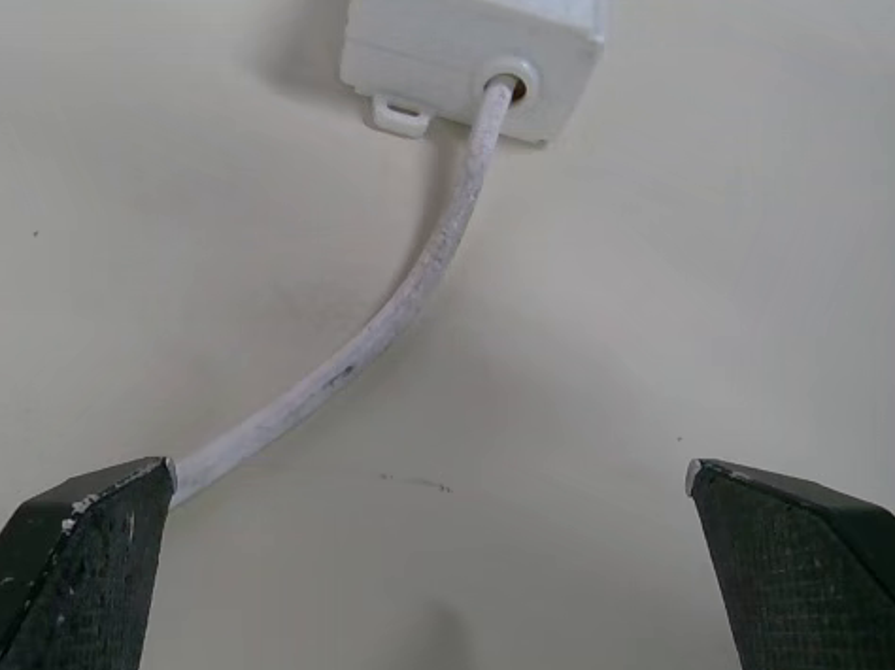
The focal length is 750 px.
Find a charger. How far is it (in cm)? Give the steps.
Location: (431, 38)
Opposite edges: (342, 58), (599, 58)
Apparent size = 599 − 342 = 257 px
Actual size ≈ 5.3 cm
Distance from the camera = focal length × actual size ÷ apparent size = 750 × 5.3 ÷ 257 = 15.5 cm
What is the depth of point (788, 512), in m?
0.079
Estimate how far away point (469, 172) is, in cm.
15.2
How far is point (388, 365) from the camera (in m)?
0.138
